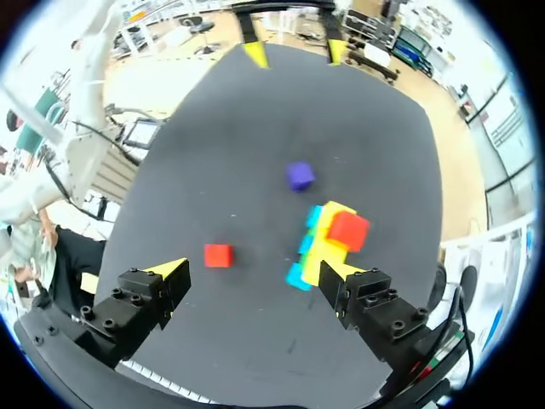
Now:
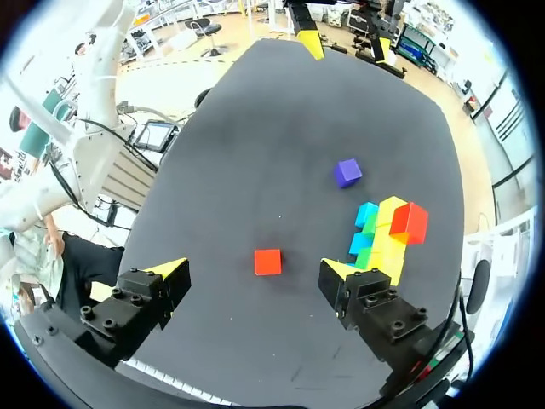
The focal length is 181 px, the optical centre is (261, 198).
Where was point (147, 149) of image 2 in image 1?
[136, 146]
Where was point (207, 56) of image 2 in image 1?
[200, 54]
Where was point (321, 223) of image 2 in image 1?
[273, 223]
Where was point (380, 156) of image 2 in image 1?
[342, 160]
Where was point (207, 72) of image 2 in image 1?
[197, 71]
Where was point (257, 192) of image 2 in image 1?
[217, 194]
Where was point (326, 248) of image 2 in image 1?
[277, 246]
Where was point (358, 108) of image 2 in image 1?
[326, 112]
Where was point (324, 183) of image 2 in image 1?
[279, 186]
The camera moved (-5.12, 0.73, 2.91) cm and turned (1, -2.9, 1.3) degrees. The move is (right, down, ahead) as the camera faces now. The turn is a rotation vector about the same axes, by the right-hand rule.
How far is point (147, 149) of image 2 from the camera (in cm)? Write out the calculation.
In image 1: (136, 146)
Lens distortion: too large to triangulate
Estimated depth: about 81.1 cm
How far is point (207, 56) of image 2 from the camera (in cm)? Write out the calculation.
In image 1: (200, 54)
Lens distortion: too large to triangulate
Estimated depth: about 164.8 cm
